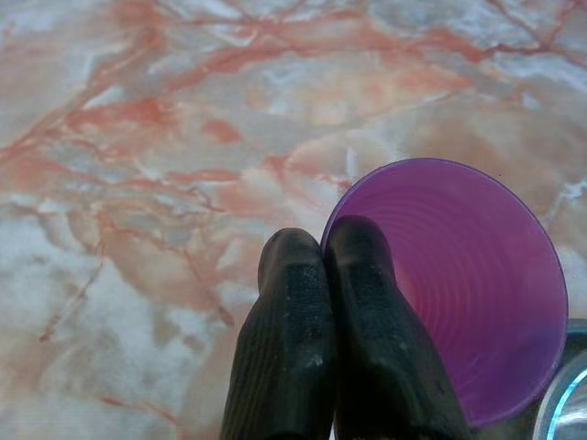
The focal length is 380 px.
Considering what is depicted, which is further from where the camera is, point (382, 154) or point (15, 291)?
point (382, 154)

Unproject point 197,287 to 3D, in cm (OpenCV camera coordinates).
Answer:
(-5.2, 3.5, 19.4)

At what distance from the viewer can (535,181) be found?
0.27 m

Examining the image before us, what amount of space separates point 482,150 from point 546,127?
72mm

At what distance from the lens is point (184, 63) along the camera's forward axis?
0.29 meters

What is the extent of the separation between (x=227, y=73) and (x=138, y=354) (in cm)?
20.9

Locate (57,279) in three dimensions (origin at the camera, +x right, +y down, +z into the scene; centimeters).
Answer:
(-12.0, 2.9, 18.7)

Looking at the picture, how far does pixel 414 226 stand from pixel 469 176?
0.03 metres

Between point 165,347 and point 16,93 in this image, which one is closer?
point 165,347

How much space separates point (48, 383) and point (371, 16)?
0.38 metres

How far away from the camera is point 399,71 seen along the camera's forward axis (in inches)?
12.44

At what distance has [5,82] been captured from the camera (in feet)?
0.83

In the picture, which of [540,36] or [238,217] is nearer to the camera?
[238,217]

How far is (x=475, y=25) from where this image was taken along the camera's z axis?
1.222 ft

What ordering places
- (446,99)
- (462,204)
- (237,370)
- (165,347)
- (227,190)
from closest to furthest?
(237,370)
(462,204)
(165,347)
(227,190)
(446,99)

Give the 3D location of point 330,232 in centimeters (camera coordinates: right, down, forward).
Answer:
(0.9, 0.3, 10.1)

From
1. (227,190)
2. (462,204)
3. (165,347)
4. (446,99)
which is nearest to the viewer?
(462,204)

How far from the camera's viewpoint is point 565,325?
0.10 m

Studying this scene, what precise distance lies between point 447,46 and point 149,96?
10.53 inches

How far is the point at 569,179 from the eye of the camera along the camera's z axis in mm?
272

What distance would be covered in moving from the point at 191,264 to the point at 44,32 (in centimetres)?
23.4

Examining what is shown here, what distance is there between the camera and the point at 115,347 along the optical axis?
0.17 metres

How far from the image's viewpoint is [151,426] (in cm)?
16.0
